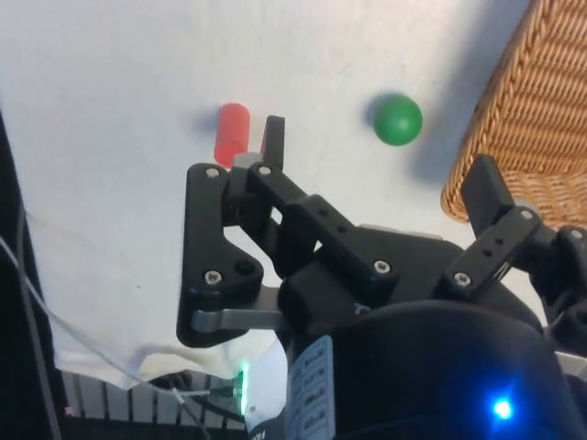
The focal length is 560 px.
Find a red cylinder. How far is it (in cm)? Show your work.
Location: (233, 128)
Endpoints: (216, 133), (248, 137)
Apparent size = √((248 − 216)² + (137 − 133)²) = 32 px
True size ≈ 2.8 cm
Depth = focal length × true size / apparent size = 560 × 2.8 / 32 = 49.0 cm
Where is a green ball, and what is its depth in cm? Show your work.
Location: (398, 115)
Endpoints: (375, 131), (419, 109)
Apparent size = √((419 − 375)² + (131 − 109)²) = 49 px
True size ≈ 4.2 cm
Depth = focal length × true size / apparent size = 560 × 4.2 / 49 = 48.0 cm
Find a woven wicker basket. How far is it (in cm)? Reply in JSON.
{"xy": [528, 123], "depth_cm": 50.7}
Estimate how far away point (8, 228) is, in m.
0.647
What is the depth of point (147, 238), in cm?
64.5
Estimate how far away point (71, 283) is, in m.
0.707
